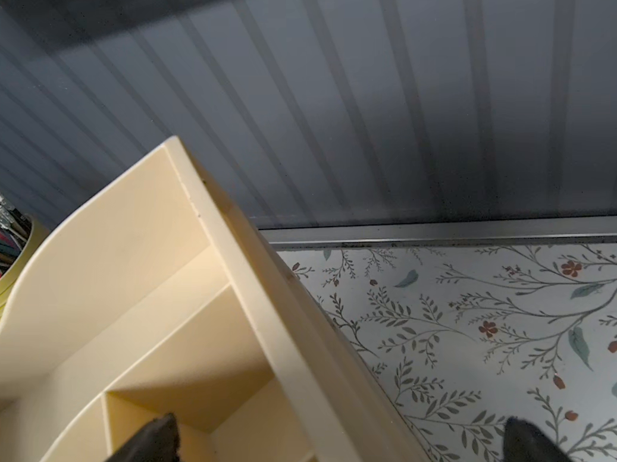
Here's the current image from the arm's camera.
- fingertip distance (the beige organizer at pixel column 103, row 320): 17 cm
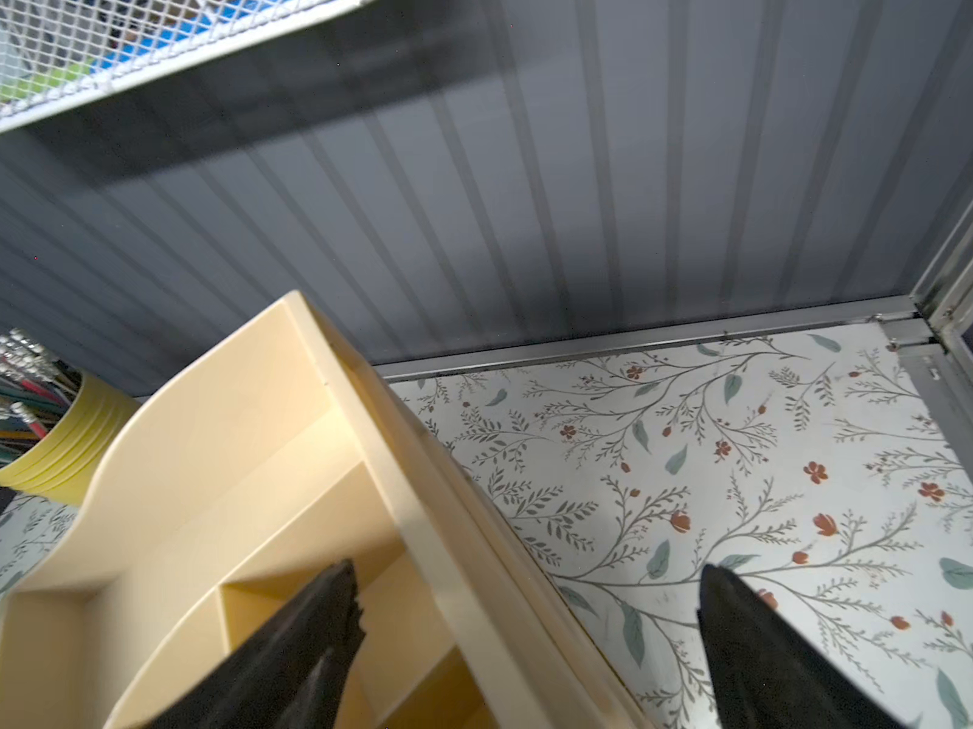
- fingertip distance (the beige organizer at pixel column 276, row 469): 15 cm
